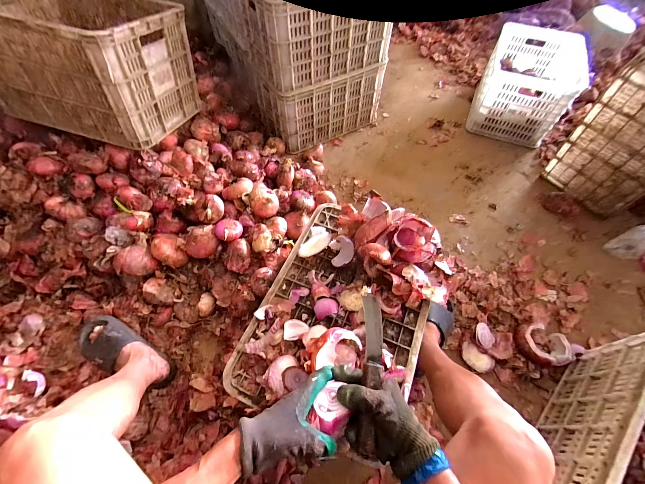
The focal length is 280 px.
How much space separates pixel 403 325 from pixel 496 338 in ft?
1.48

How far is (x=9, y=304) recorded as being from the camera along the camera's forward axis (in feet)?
2.77

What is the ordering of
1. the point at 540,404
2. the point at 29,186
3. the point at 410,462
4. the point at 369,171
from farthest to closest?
the point at 369,171
the point at 29,186
the point at 540,404
the point at 410,462

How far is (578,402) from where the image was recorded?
69.1 cm

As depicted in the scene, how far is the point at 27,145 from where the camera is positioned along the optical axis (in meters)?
0.93

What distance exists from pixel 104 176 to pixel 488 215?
136.4cm

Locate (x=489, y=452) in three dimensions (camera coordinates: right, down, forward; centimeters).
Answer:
(22.8, 28.8, 38.9)

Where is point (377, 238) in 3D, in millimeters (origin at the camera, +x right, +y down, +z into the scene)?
(125, -7, 647)

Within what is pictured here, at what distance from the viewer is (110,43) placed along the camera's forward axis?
67.1cm

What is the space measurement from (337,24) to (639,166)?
1123 millimetres

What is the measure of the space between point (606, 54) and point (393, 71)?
1.26 metres

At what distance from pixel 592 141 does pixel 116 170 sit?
1.63m

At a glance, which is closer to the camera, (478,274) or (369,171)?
(478,274)

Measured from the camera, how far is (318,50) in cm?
102.9

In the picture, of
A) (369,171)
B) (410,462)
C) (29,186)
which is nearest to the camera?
(410,462)

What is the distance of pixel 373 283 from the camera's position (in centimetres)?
61.5

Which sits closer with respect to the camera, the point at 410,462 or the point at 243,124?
the point at 410,462

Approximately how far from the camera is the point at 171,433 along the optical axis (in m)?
0.71

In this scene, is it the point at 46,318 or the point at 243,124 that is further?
the point at 243,124

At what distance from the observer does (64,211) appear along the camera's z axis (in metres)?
0.86

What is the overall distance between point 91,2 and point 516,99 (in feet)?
5.42

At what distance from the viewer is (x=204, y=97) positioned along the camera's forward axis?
1.18 meters

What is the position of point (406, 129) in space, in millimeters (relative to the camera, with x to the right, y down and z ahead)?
(415, -559, 1412)
